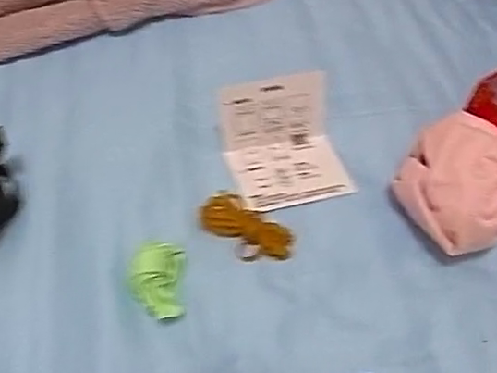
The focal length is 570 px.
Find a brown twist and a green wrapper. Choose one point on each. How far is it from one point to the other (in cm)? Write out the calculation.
Brown twist: at (246, 226), depth ≈ 39.7 cm
Green wrapper: at (158, 279), depth ≈ 36.7 cm
Difference in the image plane ≈ 7.0 cm
Depth difference = 39.7 - 36.7 = 3.0 cm
Total distance = √(difference in the image plane² + depth difference²) = √(7.0² + 3.0²) = 7.6 cm
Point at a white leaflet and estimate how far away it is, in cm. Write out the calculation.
Location: (283, 142)
Opposite edges: (266, 80), (297, 205)
Apparent size = √((297 - 266)² + (205 - 80)²) = 129 px
Actual size ≈ 10.0 cm
Depth = focal length · actual size / apparent size = 570 · 10.0 / 129 = 44.2 cm
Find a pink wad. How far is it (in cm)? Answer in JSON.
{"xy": [463, 184], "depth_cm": 34.3}
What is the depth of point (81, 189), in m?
0.451
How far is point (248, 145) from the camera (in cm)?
45.4
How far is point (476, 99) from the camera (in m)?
0.390
